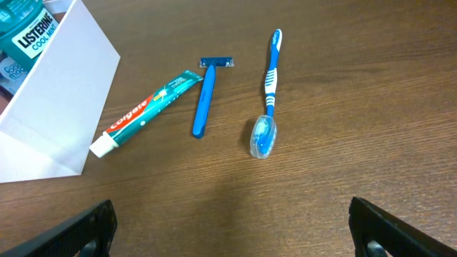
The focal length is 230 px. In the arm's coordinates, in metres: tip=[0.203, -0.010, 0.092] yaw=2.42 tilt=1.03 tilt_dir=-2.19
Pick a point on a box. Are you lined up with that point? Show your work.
Box: at (50, 117)
Going straight down, the gripper lands at: (249, 246)
Offset right in the image ≈ -0.174 m
Offset up in the image ≈ 0.101 m
Image right, in the arm's axes = (cos(yaw), sin(yaw)) = (cos(2.42), sin(2.42)) = (-0.751, 0.661)
Image up, in the arm's axes = (-sin(yaw), cos(yaw)) = (-0.661, -0.751)
Move = offset right × image right + offset up × image up = -0.174 × (-0.751, 0.661) + 0.101 × (-0.661, -0.751) = (0.064, -0.191) m
New position = tip + move = (0.203, -0.010) + (0.064, -0.191) = (0.267, -0.201) m
Length of the move = √(0.064² + (-0.191)²) = 0.201 m
Lined up (within 0.02 m)? 0.201 ≥ 0.02, so no
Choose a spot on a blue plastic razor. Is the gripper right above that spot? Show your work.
Blue plastic razor: at (211, 63)
Going straight down, the gripper lands at: (249, 246)
Offset right in the image ≈ -0.038 m
Offset up in the image ≈ 0.208 m
Image right, in the arm's axes = (cos(yaw), sin(yaw)) = (cos(2.42), sin(2.42)) = (-0.751, 0.661)
Image up, in the arm's axes = (-sin(yaw), cos(yaw)) = (-0.661, -0.751)
Move = offset right × image right + offset up × image up = -0.038 × (-0.751, 0.661) + 0.208 × (-0.661, -0.751) = (-0.109, -0.181) m
New position = tip + move = (0.203, -0.010) + (-0.109, -0.181) = (0.094, -0.191) m
Length of the move = √((-0.109)² + (-0.181)²) = 0.211 m
Lined up (within 0.02 m)? 0.211 ≥ 0.02, so no
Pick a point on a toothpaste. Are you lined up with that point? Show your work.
Toothpaste: at (123, 129)
Going straight down, the gripper lands at: (249, 246)
Offset right in the image ≈ -0.127 m
Offset up in the image ≈ 0.109 m
Image right, in the arm's axes = (cos(yaw), sin(yaw)) = (cos(2.42), sin(2.42)) = (-0.751, 0.661)
Image up, in the arm's axes = (-sin(yaw), cos(yaw)) = (-0.661, -0.751)
Move = offset right × image right + offset up × image up = -0.127 × (-0.751, 0.661) + 0.109 × (-0.661, -0.751) = (0.023, -0.166) m
New position = tip + move = (0.203, -0.010) + (0.023, -0.166) = (0.226, -0.176) m
Length of the move = √(0.023² + (-0.166)²) = 0.168 m
Lined up (within 0.02 m)? 0.168 ≥ 0.02, so no
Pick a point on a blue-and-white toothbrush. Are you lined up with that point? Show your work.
Blue-and-white toothbrush: at (262, 138)
Going straight down, the gripper lands at: (249, 246)
Offset right in the image ≈ 0.017 m
Offset up in the image ≈ 0.084 m
Image right, in the arm's axes = (cos(yaw), sin(yaw)) = (cos(2.42), sin(2.42)) = (-0.751, 0.661)
Image up, in the arm's axes = (-sin(yaw), cos(yaw)) = (-0.661, -0.751)
Move = offset right × image right + offset up × image up = 0.017 × (-0.751, 0.661) + 0.084 × (-0.661, -0.751) = (-0.068, -0.052) m
New position = tip + move = (0.203, -0.010) + (-0.068, -0.052) = (0.135, -0.062) m
Length of the move = √((-0.068)² + (-0.052)²) = 0.086 m
Lined up (within 0.02 m)? 0.086 ≥ 0.02, so no
